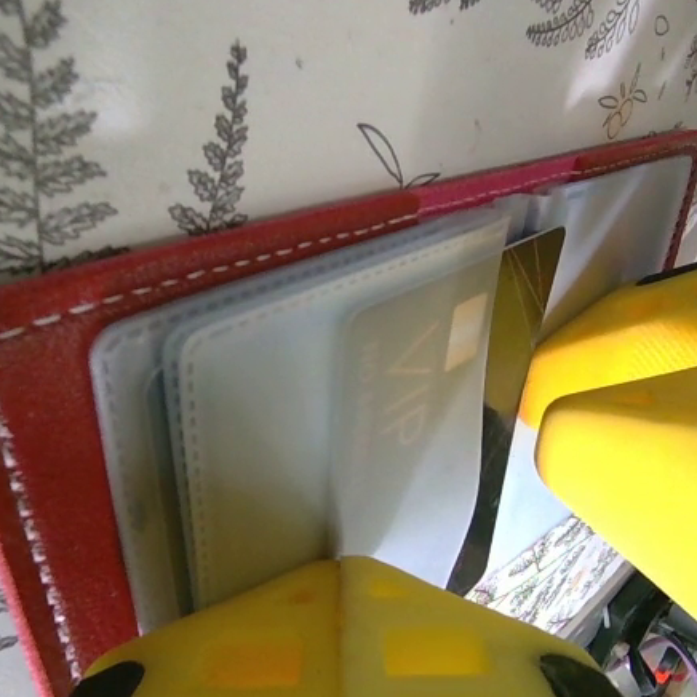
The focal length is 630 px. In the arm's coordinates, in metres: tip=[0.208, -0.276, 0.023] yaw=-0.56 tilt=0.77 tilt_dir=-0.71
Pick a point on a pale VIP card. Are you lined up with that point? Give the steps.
Pale VIP card: pixel (411, 411)
Where the gripper would land if it went straight down: (293, 551)
Error right in the image ≈ 0.018 m
Error up in the image ≈ 0.023 m
Image right, in the arm's axes = (cos(yaw), sin(yaw)) = (cos(-0.56), sin(-0.56)) = (0.847, -0.531)
Image up, in the arm's axes = (-sin(yaw), cos(yaw)) = (0.531, 0.847)
Move = error right * image right + error up * image up = 0.018 * (0.847, -0.531) + 0.023 * (0.531, 0.847) = (0.027, 0.010) m
New position = tip + move = (0.208, -0.276) + (0.027, 0.010) = (0.235, -0.266) m
Distance to move = sqrt(0.027^2 + 0.010^2) = 0.029 m
Lined up (within 0.02 m)? 0.029 >= 0.02, so no
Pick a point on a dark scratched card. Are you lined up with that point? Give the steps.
Dark scratched card: pixel (534, 282)
Where the gripper would land if it went straight down: (293, 551)
Error right in the image ≈ 0.052 m
Error up in the image ≈ 0.032 m
Image right, in the arm's axes = (cos(yaw), sin(yaw)) = (cos(-0.56), sin(-0.56)) = (0.847, -0.531)
Image up, in the arm's axes = (-sin(yaw), cos(yaw)) = (0.531, 0.847)
Move = error right * image right + error up * image up = 0.052 * (0.847, -0.531) + 0.032 * (0.531, 0.847) = (0.061, -0.001) m
New position = tip + move = (0.208, -0.276) + (0.061, -0.001) = (0.269, -0.277) m
Distance to move = sqrt(0.061^2 + (-0.001)^2) = 0.061 m
Lined up (within 0.02 m)? 0.061 >= 0.02, so no
